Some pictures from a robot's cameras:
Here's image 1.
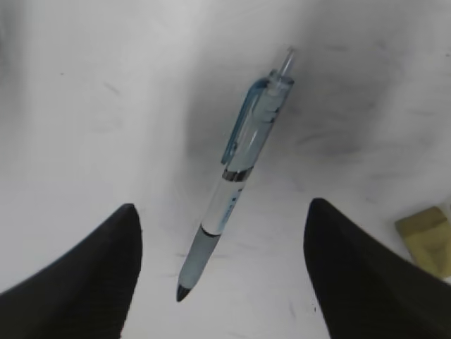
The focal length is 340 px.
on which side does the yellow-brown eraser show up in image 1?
right

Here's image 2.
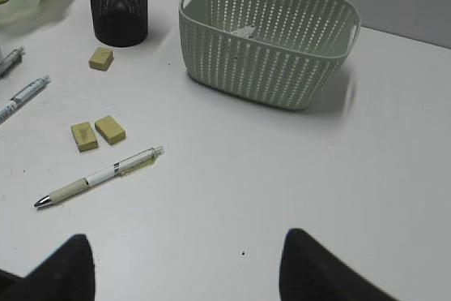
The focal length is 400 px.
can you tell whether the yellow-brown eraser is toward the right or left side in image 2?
left

